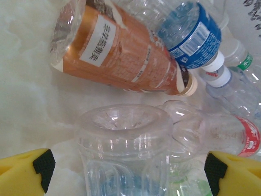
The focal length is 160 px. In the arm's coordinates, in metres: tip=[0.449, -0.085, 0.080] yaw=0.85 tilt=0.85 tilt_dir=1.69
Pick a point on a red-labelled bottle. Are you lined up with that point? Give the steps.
Red-labelled bottle: at (246, 136)
Spot straight below the gripper: (88, 145)
Error right in the picture ≈ 0.177 m
Error up in the picture ≈ 0.003 m
Picture right, in the arm's axes = (cos(yaw), sin(yaw)) = (cos(0.85), sin(0.85)) = (0.660, 0.751)
Picture up, in the arm's axes = (-sin(yaw), cos(yaw)) = (-0.751, 0.660)
Move = error right × picture right + error up × picture up = 0.177 × (0.660, 0.751) + 0.003 × (-0.751, 0.660) = (0.115, 0.135) m
New position = tip + move = (0.449, -0.085) + (0.115, 0.135) = (0.564, 0.050) m
Length of the move = √(0.115² + 0.135²) = 0.177 m
Lined up (within 0.02 m)? 0.177 ≥ 0.02, so no
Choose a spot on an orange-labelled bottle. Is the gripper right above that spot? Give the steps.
Orange-labelled bottle: at (122, 53)
Spot straight below the gripper: (88, 145)
Error right in the picture ≈ -0.002 m
Error up in the picture ≈ 0.065 m
Picture right, in the arm's axes = (cos(yaw), sin(yaw)) = (cos(0.85), sin(0.85)) = (0.660, 0.751)
Picture up, in the arm's axes = (-sin(yaw), cos(yaw)) = (-0.751, 0.660)
Move = error right × picture right + error up × picture up = -0.002 × (0.660, 0.751) + 0.065 × (-0.751, 0.660) = (-0.050, 0.041) m
New position = tip + move = (0.449, -0.085) + (-0.050, 0.041) = (0.399, -0.044) m
Length of the move = √((-0.050)² + 0.041²) = 0.065 m
Lined up (within 0.02 m)? 0.065 ≥ 0.02, so no
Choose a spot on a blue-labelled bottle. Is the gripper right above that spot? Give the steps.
Blue-labelled bottle: at (192, 28)
Spot straight below the gripper: (88, 145)
Error right in the picture ≈ 0.077 m
Error up in the picture ≈ 0.110 m
Picture right, in the arm's axes = (cos(yaw), sin(yaw)) = (cos(0.85), sin(0.85)) = (0.660, 0.751)
Picture up, in the arm's axes = (-sin(yaw), cos(yaw)) = (-0.751, 0.660)
Move = error right × picture right + error up × picture up = 0.077 × (0.660, 0.751) + 0.110 × (-0.751, 0.660) = (-0.032, 0.130) m
New position = tip + move = (0.449, -0.085) + (-0.032, 0.130) = (0.417, 0.045) m
Length of the move = √((-0.032)² + 0.130²) = 0.134 m
Lined up (within 0.02 m)? 0.134 ≥ 0.02, so no
